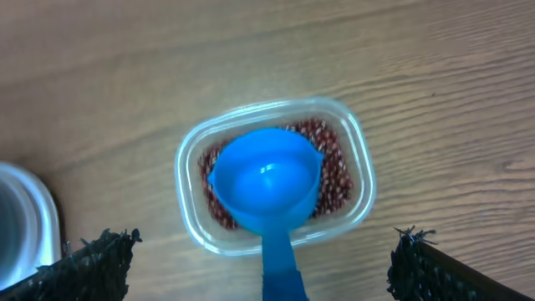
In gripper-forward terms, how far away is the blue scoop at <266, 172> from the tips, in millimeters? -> 147 mm.
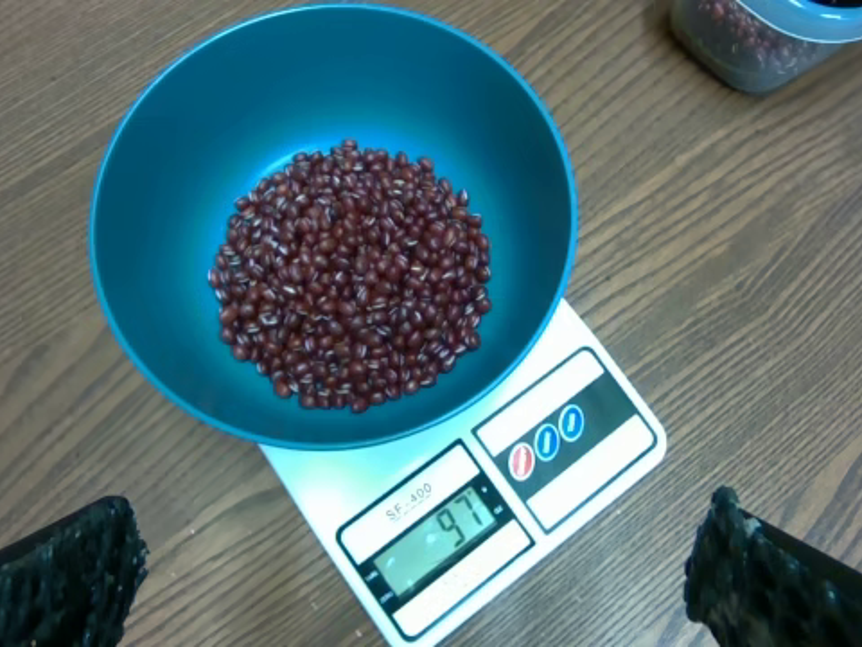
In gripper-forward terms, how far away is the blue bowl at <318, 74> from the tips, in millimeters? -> 198 mm.
